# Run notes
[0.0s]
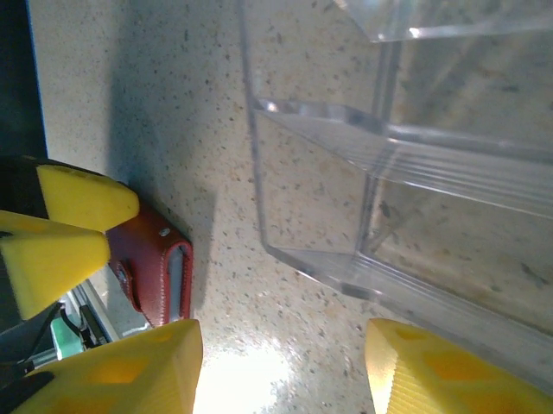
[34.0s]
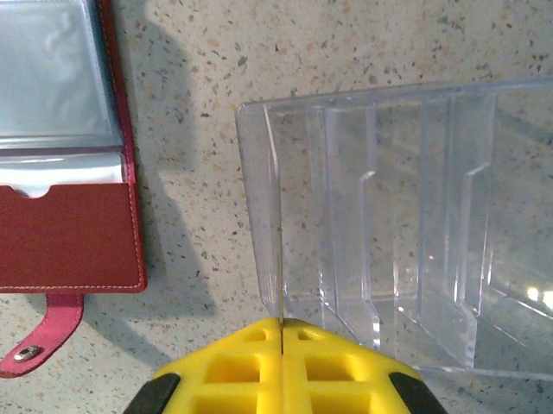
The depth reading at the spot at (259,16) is 14.3 cm.
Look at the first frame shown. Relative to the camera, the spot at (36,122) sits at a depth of 50.9 cm.
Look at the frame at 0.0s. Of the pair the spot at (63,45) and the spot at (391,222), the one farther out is the spot at (63,45).
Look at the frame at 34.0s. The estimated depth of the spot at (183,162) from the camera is 16.5 cm.
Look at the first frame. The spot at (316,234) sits 12.9 cm from the camera.
